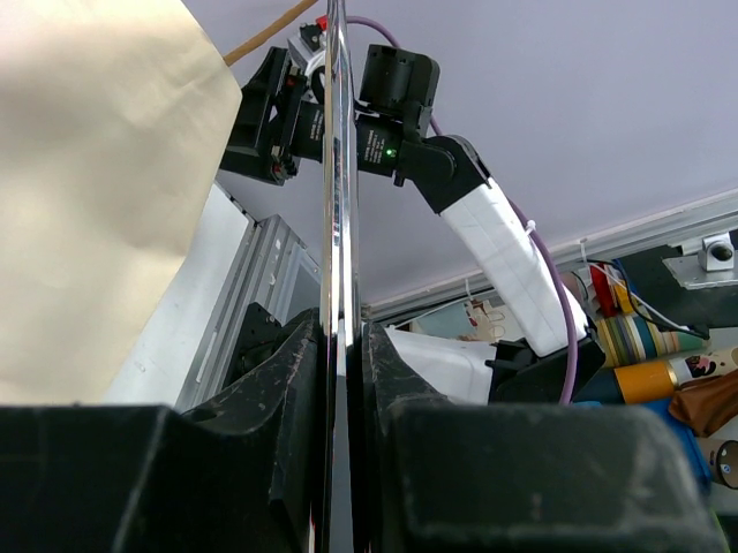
- How far from the camera would you say the surface at (341, 444) is? A rough figure will do.
- 10cm
- Compute the depth of the surface at (396, 68) in camera coordinates. A rough figure will do.
- 42cm
- Judge whether the surface at (361, 40) lies more than 90cm away from the camera.
- no
